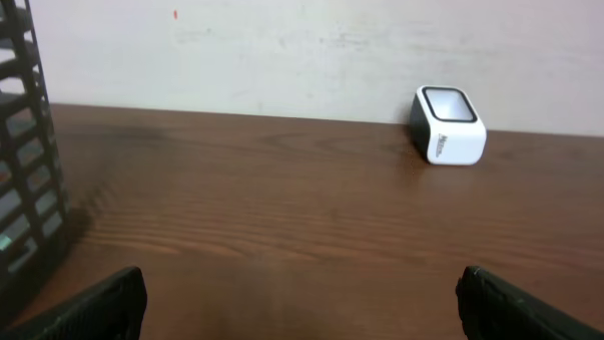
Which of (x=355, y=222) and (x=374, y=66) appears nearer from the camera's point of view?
(x=355, y=222)

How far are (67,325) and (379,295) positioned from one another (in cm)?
26.4

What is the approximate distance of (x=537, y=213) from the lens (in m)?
0.405

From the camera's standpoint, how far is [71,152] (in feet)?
1.484

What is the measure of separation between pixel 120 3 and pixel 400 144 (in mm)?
504

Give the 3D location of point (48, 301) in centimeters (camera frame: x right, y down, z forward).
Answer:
(-20.7, 10.7, 26.1)

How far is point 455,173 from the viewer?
0.474m

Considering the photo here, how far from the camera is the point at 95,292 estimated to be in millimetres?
77

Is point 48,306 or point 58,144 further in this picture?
point 58,144

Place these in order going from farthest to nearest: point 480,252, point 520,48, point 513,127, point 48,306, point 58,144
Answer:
point 513,127, point 520,48, point 58,144, point 480,252, point 48,306

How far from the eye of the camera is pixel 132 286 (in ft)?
0.298

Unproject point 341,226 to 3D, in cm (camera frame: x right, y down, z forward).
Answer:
(4.3, 6.2, 36.3)

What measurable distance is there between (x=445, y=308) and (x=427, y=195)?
0.167m

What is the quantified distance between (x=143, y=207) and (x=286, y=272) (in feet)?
0.608

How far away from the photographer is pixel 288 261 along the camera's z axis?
12.47 inches

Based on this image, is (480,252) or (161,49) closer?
(480,252)

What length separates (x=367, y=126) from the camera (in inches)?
23.24

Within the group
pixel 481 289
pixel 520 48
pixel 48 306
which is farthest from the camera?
pixel 520 48

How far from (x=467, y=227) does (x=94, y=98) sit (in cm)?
64.4

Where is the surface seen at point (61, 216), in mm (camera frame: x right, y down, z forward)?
(-211, 41, 281)

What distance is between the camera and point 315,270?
31.0 centimetres

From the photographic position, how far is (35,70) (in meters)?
0.225

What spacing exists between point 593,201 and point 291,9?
0.512 metres
